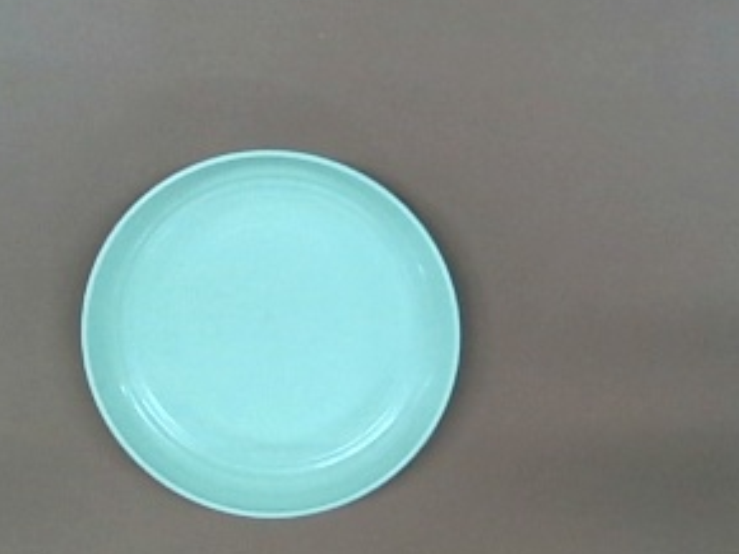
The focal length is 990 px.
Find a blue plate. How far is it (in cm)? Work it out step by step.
Position in the image: (267, 324)
Edge pixels: (82, 334), (458, 334)
Size in pixels = 458 - 82 = 376 px
Real size ~ 19.8 cm
Distance from the camera = focal length * real size / size in pixels = 990 * 19.8 / 376 = 52.1 cm
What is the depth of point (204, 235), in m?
0.524
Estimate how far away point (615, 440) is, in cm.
55.6
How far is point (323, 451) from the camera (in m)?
0.546
